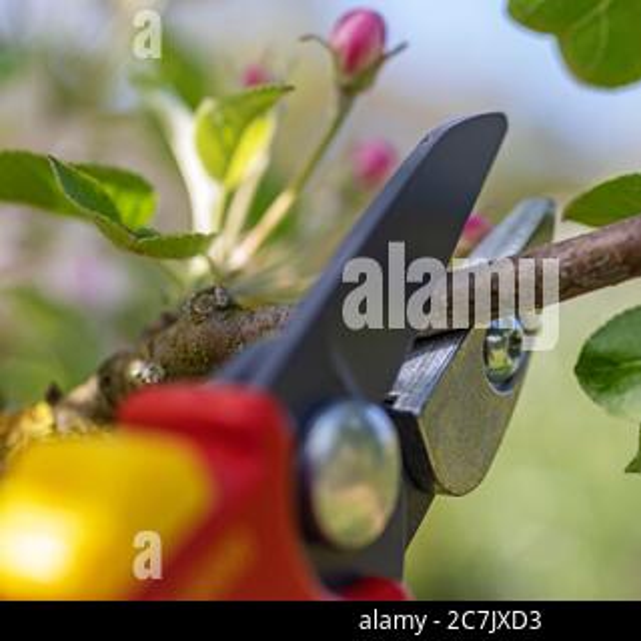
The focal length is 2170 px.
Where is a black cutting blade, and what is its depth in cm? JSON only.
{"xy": [373, 351], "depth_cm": 29.2}
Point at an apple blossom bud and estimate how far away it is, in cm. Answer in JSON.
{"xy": [359, 43], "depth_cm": 41.5}
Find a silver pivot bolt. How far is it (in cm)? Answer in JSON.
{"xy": [351, 473], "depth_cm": 25.6}
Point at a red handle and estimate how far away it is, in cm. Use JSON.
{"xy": [239, 501], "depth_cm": 23.1}
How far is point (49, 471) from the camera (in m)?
0.234
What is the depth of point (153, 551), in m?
0.237
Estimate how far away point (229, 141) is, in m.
0.413
